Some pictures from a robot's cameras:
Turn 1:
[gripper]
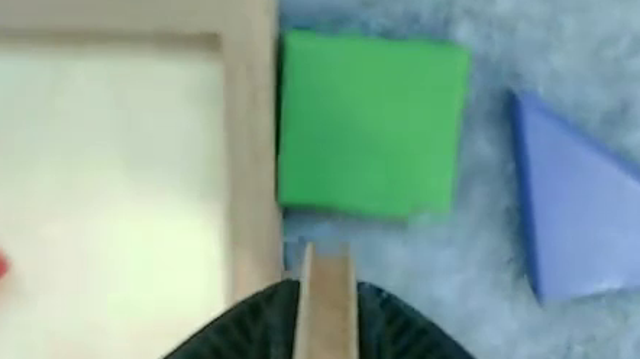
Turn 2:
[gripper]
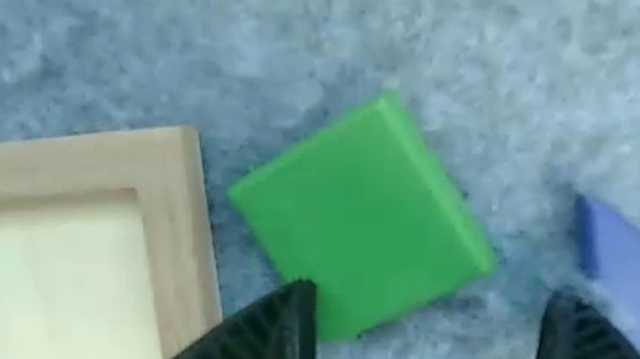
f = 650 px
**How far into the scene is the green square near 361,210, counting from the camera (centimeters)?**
11.4

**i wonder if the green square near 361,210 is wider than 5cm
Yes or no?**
no

